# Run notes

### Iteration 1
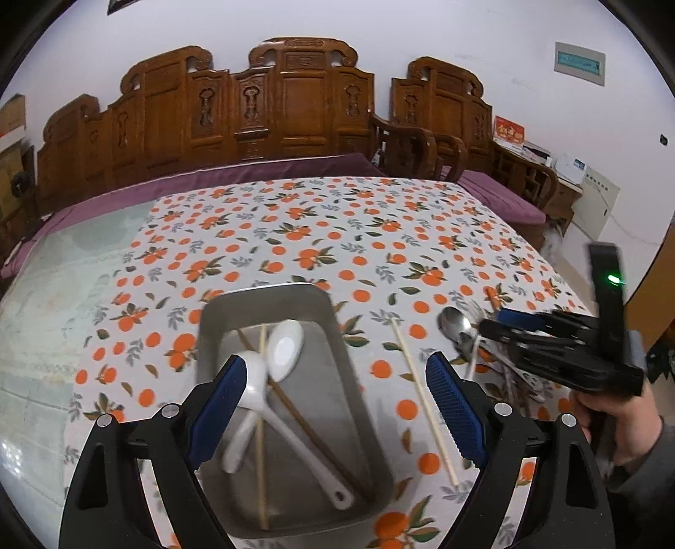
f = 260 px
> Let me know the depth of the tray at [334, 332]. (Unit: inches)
9.2 inches
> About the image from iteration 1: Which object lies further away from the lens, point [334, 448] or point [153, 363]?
point [153, 363]

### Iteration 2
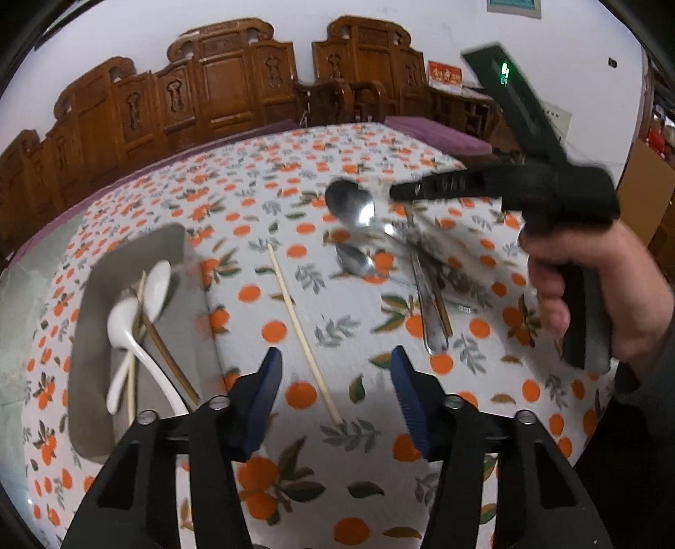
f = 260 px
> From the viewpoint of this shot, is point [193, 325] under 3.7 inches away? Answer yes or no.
no

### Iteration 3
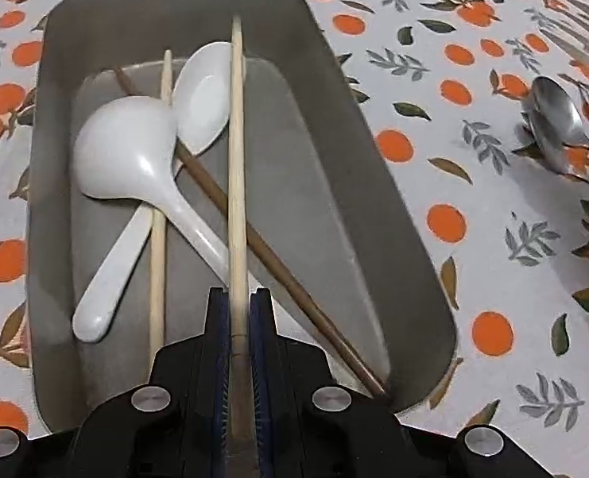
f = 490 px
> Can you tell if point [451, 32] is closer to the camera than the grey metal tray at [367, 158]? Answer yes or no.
no
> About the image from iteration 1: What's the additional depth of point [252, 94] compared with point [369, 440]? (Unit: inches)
28.9 inches
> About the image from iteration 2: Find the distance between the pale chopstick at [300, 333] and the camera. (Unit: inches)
7.9 inches
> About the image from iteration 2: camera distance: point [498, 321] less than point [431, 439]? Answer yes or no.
no
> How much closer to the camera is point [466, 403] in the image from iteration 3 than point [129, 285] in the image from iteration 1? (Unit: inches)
4.5 inches
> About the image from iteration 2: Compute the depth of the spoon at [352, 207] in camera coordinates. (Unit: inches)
8.9 inches
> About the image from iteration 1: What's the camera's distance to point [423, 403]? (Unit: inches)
8.6 inches
